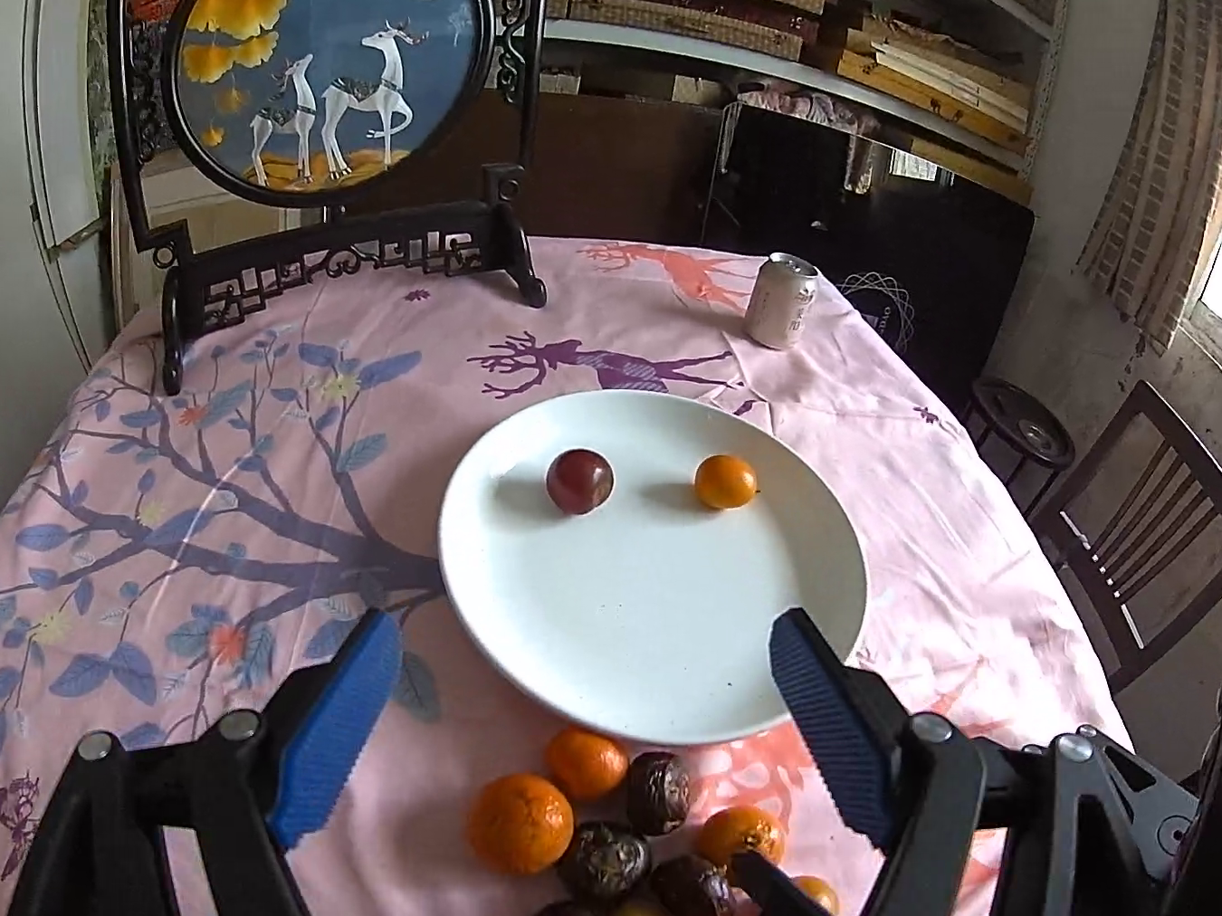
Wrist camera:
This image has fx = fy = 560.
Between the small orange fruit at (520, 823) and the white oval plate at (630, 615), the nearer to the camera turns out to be the small orange fruit.
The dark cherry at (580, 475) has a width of 40 millimetres.
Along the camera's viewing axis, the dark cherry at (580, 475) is 328 millimetres out.
